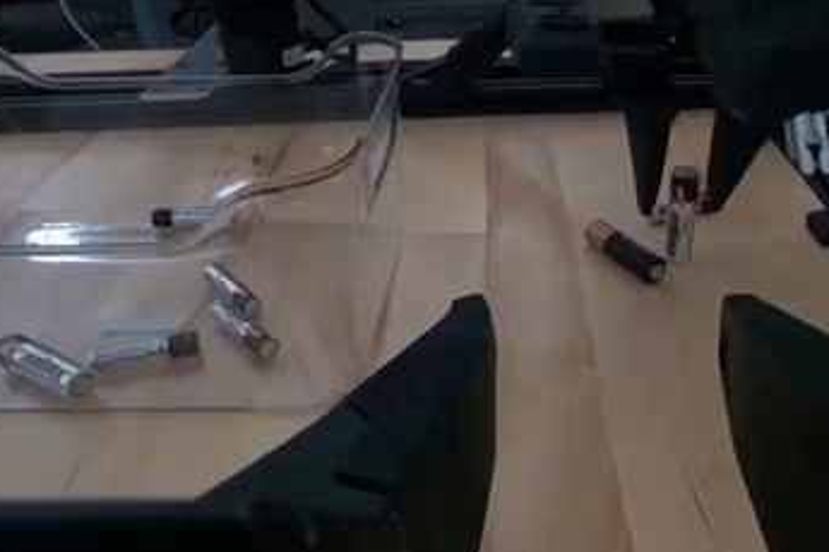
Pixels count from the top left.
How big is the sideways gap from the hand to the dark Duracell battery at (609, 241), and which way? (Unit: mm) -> Right: 31 mm.
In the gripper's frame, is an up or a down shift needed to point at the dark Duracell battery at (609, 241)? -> Down.
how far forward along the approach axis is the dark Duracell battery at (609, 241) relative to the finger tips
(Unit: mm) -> 274 mm.
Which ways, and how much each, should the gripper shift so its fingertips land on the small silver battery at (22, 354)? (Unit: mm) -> Left: 226 mm, down: 119 mm, forward: 190 mm.
